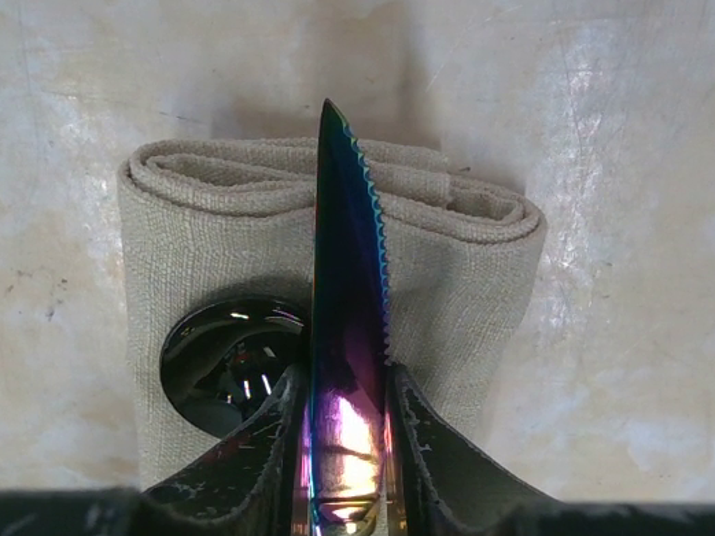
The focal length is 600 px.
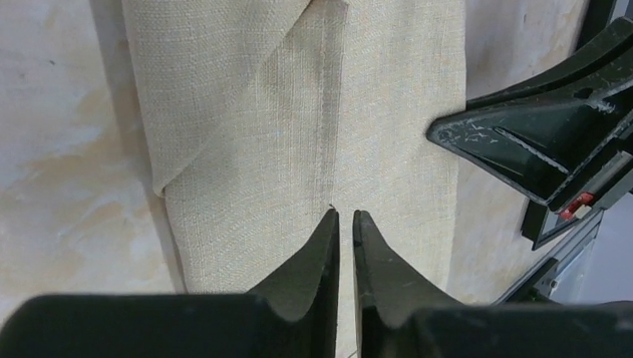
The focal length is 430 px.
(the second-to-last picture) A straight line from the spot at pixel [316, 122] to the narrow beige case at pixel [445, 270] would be 44 mm long.
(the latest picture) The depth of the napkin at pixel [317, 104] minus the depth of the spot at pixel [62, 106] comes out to 56 mm.
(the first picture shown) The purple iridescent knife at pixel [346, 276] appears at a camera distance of 125 mm.
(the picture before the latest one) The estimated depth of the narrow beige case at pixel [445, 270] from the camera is 132 mm.
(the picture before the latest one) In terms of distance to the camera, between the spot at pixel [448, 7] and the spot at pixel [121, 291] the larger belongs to the spot at pixel [121, 291].
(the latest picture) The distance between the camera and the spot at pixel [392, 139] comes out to 227 mm.
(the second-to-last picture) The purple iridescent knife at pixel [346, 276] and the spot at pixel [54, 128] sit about 79 mm from each other.
